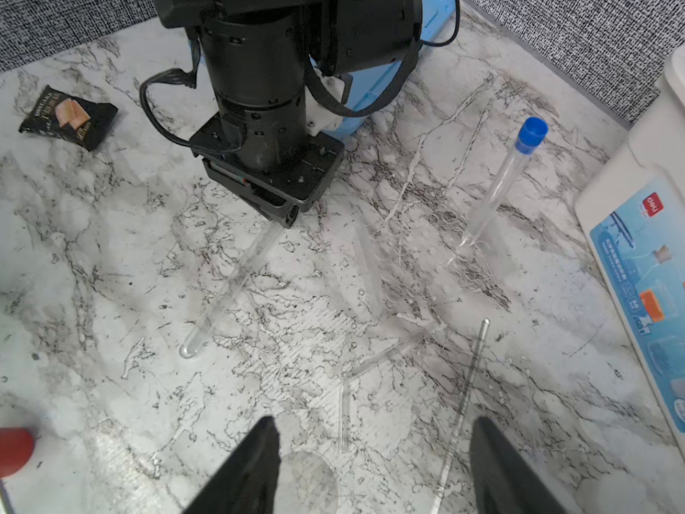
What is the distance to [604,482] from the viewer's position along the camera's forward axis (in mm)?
280

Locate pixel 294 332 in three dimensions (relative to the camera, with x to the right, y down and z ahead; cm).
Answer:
(-4.1, 6.2, 32.3)

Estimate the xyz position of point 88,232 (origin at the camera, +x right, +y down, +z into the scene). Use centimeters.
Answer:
(-23.5, -2.3, 35.5)

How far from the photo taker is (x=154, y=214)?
1.193ft

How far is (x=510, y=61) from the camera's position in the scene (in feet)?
1.555

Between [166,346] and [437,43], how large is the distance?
0.469 m

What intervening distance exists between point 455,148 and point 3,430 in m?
0.457

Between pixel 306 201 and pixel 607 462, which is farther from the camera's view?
pixel 607 462

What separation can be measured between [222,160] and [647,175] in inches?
13.68

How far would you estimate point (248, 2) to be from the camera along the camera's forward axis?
154 mm

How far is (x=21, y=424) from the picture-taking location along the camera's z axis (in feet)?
0.965

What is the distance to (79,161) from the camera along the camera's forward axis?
1.264 ft

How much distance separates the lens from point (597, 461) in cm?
28.6

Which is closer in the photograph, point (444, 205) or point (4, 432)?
point (4, 432)

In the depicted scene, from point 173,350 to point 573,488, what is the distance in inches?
13.61

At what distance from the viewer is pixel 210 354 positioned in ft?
1.032

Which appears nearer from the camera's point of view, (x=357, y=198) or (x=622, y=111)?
(x=357, y=198)
